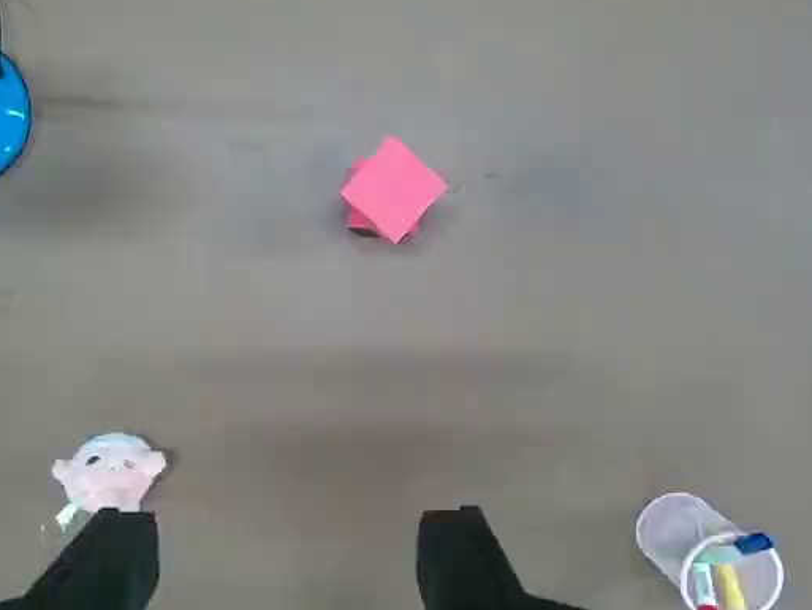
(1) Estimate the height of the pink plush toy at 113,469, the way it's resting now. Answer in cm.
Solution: Its top is 6.0 centimeters up.
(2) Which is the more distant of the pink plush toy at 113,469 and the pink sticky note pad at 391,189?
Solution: The pink plush toy, by depth.
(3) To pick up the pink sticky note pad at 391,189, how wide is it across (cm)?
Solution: I'd put it at 6.1 centimeters.
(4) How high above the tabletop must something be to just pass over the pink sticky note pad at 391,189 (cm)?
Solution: It reaches 12.3 centimeters.
